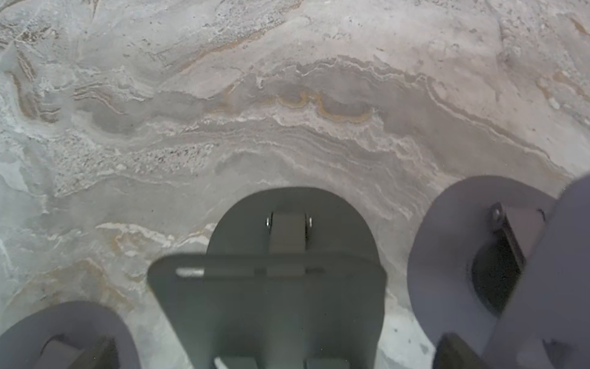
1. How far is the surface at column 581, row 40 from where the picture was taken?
21.0 cm
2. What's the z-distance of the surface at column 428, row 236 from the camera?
19.4 cm
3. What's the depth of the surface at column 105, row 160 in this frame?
21.7 cm
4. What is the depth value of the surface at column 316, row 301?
10.4 cm
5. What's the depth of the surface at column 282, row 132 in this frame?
21.2 cm
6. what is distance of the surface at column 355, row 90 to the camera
21.4 cm
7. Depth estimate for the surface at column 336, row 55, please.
22.0 cm
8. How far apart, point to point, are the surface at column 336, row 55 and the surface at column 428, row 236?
10.0 cm
